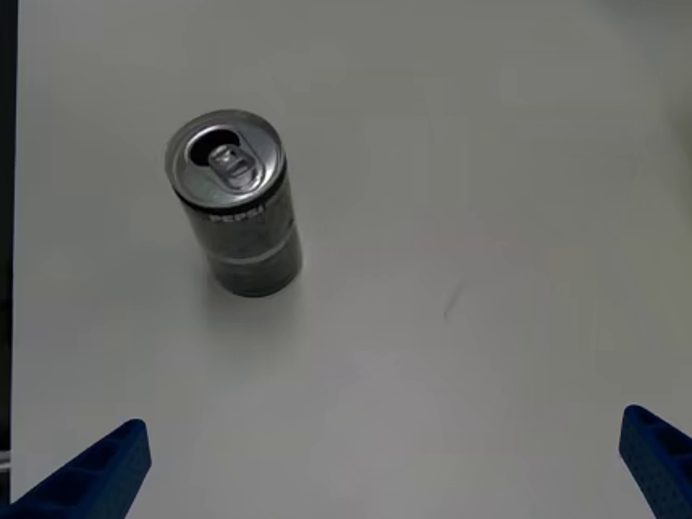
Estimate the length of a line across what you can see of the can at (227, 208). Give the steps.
Actual size: about 4.9 cm
Opposite edges: (192, 225), (288, 180)
Size in pixels = sqrt((288 - 192)^2 + (225 - 180)^2) = 106 px
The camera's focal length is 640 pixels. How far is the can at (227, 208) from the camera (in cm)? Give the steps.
Depth = focal length * actual size / size in pixels = 640 * 4.9 / 106 = 29.6 cm
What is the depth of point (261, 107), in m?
0.42
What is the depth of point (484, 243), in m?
0.38
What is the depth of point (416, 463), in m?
0.32
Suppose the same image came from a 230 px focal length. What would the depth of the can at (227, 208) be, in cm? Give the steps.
Depth = focal length * actual size / size in pixels = 230 * 4.9 / 106 = 10.6 cm
